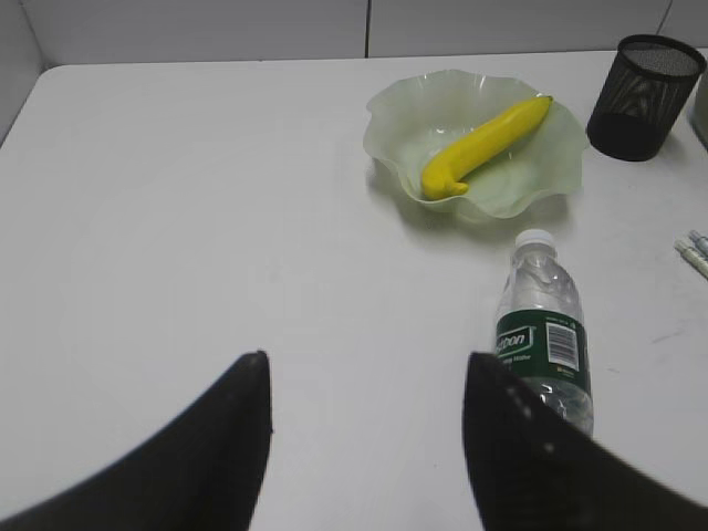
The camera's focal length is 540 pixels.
If only the left half of the picture were blacked out, would the bottle at (542, 343) be mostly blacked out too? Answer in JSON. -> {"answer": "no"}
Using top-left origin pixel coordinates, which of the bottle at (542, 343) or the banana has the maximum vertical coordinate? Answer in JSON. -> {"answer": "the bottle"}
If the picture loses rows of pixels from its bottom, does the bottle at (542, 343) outlast the banana? Answer in JSON. -> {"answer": "no"}
Where would you grab the banana, its right or left side, to pull it out toward the nearest side edge of the image? Answer in JSON. -> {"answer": "right"}
Judged from the camera's view, is the sentence 'the banana is not on the gripper's right' false or true? Answer in JSON. -> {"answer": "false"}
